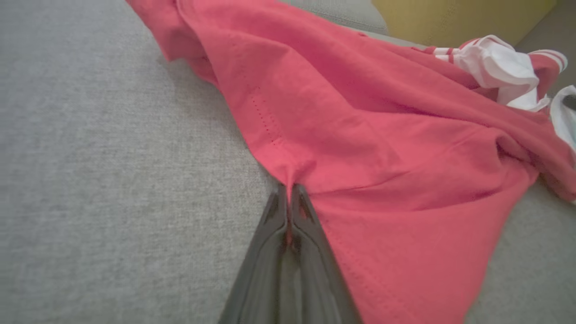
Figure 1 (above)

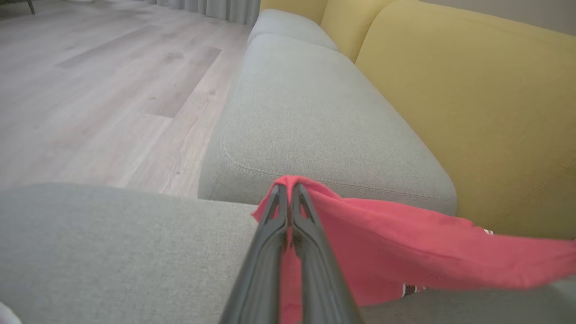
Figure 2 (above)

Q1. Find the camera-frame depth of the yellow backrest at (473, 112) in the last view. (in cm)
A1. 53.4 cm

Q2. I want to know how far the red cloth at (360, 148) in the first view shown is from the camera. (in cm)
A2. 10.9 cm

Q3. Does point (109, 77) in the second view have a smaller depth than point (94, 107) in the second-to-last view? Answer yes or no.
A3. no

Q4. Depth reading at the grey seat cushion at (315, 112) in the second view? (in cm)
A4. 52.2 cm

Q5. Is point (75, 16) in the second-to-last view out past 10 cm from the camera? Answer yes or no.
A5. yes

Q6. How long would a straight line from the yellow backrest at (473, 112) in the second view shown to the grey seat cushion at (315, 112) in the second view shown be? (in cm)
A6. 39.8 cm

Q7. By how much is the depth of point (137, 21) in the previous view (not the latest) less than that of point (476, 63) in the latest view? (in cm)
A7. 39.0 cm

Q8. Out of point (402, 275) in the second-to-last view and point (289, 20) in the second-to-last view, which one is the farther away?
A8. point (289, 20) in the second-to-last view

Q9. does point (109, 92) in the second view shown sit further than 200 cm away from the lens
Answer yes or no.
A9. no

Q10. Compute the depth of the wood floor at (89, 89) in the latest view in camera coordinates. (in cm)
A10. 100.7 cm

